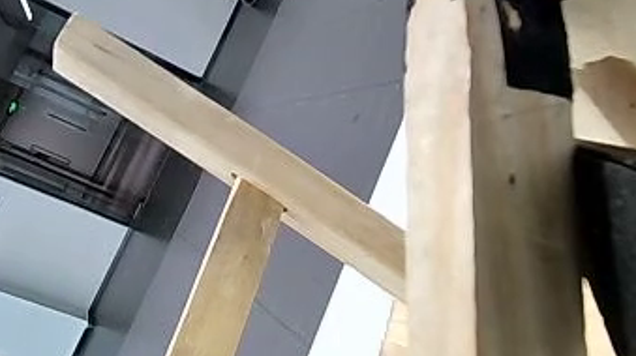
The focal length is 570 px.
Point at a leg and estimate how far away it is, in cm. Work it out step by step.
Position in the image: (479, 289)
Edges: (407, 268), (574, 258)
Span in the image = sqrt((574 - 407)^2 + (268 - 258)^2) = 167 px
Actual span: about 2.2 cm
Distance = focal length * actual span / span in the image = 570 * 2.2 / 167 = 7.5 cm
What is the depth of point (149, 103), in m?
0.22
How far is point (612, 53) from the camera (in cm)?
10.5
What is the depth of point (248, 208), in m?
0.22
